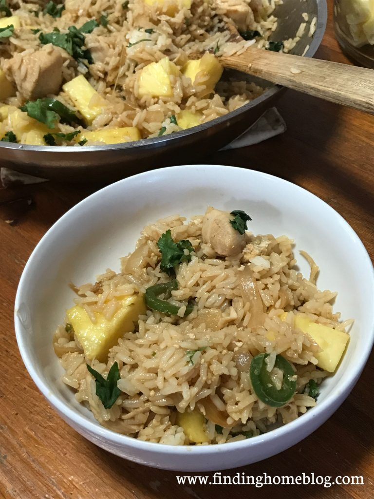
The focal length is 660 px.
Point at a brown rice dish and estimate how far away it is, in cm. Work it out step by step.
Location: (202, 334)
Edge pixels: (60, 356), (339, 314)
Apparent span = √((339 − 60)² + (356 − 314)²) = 282 px
Actual span ≈ 11.8 cm
Depth = focal length × actual span ÷ apparent span = 660 × 11.8 ÷ 282 = 27.6 cm
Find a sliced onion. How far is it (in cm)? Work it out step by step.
Location: (252, 297)
Edge pixels: (244, 268), (258, 326)
Apparent span = √((258 − 244)² + (326 − 268)²) = 60 px
Actual span ≈ 2.6 cm
Depth = focal length × actual span ÷ apparent span = 660 × 2.6 ÷ 60 = 28.6 cm
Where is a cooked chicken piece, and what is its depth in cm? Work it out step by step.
Location: (37, 71)
Edge pixels: (12, 79), (62, 64)
Apparent span = √((62 − 12)² + (79 − 64)²) = 52 px
Actual span ≈ 3.0 cm
Depth = focal length × actual span ÷ apparent span = 660 × 3.0 ÷ 52 = 38.1 cm
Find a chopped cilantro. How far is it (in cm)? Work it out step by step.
Location: (71, 40)
Edge pixels: (39, 37), (84, 42)
Apparent span = √((84 − 39)² + (42 − 37)²) = 45 px
Actual span ≈ 2.8 cm
Depth = focal length × actual span ÷ apparent span = 660 × 2.8 ÷ 45 = 41.1 cm
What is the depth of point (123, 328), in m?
0.28
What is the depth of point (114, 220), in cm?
32.4
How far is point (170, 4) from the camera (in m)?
0.39
